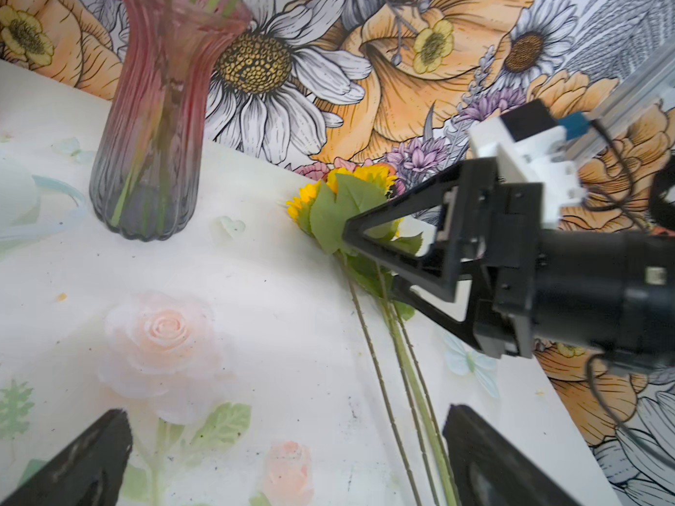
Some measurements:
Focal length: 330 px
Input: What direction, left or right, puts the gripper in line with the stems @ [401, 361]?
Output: right
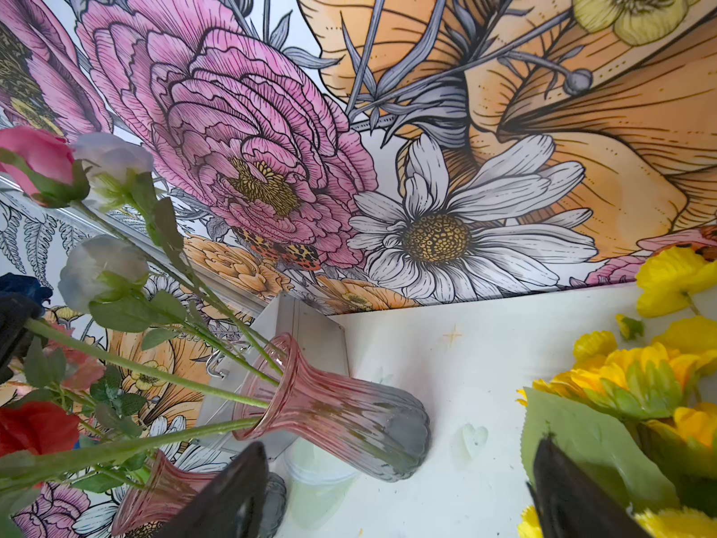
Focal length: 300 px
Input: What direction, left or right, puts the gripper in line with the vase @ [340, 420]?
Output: left
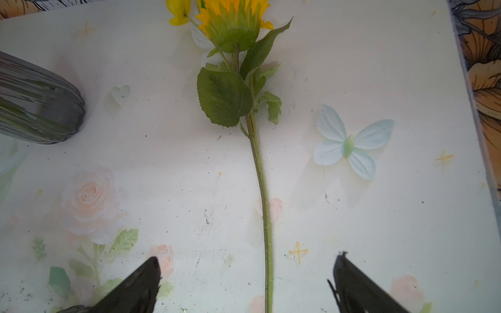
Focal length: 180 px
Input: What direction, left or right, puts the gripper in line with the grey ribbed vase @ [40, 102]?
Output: left
